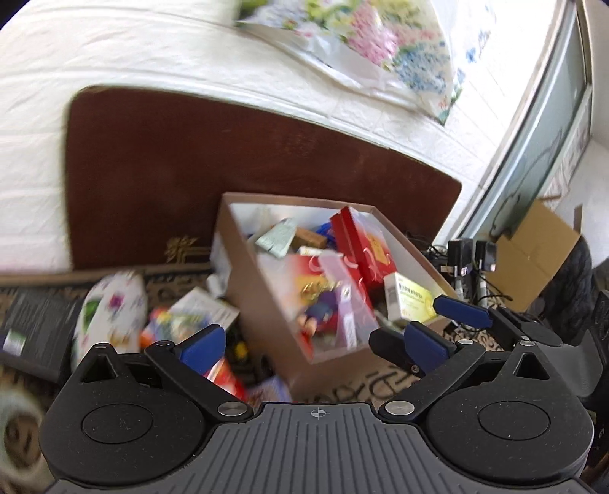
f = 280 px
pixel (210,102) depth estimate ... 29.2 cm
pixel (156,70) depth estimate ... 24.1 cm
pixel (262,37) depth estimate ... 27.1 cm
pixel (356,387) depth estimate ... 35.5 cm
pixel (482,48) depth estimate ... 38.7 cm
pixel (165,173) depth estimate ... 31.9 cm
